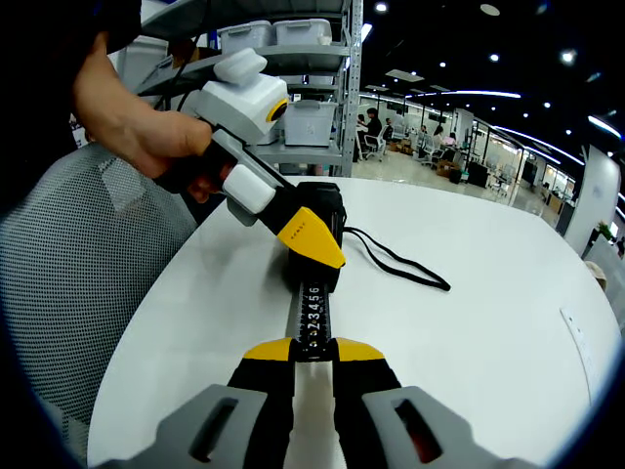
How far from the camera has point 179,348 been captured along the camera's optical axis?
124 mm

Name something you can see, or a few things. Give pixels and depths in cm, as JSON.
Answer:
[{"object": "case", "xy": [320, 195], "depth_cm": 15.9}]

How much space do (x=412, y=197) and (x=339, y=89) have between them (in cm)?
126.4

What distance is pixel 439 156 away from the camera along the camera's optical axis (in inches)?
153.01

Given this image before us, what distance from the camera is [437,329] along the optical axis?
15.0 centimetres

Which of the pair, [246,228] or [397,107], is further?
[397,107]

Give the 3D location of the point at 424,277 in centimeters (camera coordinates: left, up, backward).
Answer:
(-12.1, -4.0, -20.6)

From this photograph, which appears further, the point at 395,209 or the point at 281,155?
the point at 281,155

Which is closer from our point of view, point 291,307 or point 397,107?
point 291,307

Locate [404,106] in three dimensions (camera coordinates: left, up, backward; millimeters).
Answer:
(-2597, 3968, -4701)

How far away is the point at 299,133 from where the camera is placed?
3.259 ft

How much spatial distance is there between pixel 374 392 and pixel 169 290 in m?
0.207

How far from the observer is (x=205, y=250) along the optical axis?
23.0 centimetres

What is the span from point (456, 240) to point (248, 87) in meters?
0.339

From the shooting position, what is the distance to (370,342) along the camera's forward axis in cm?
14.5

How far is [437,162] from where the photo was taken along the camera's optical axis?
398.3cm

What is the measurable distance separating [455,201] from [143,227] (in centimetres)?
62.2

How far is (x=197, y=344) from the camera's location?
0.131m
